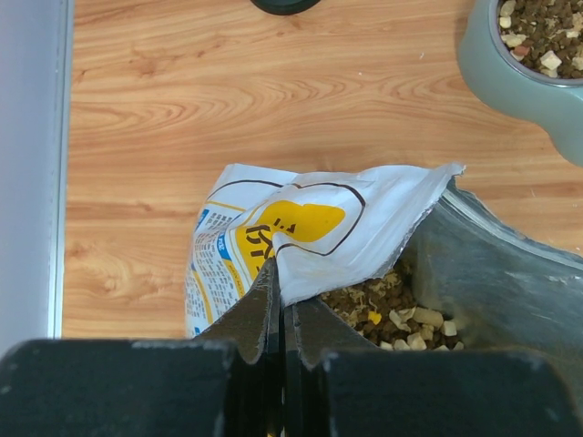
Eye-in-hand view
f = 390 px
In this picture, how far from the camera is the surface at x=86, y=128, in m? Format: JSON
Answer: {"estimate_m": 0.484}
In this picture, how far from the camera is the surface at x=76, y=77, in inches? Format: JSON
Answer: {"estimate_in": 19.4}
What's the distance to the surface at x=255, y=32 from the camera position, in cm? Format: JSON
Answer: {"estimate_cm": 44.7}
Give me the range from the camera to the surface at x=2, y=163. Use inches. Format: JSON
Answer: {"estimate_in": 18.1}
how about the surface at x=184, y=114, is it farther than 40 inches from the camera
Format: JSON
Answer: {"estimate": false}
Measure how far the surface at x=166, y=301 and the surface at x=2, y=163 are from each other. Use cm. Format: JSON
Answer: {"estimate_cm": 25.9}
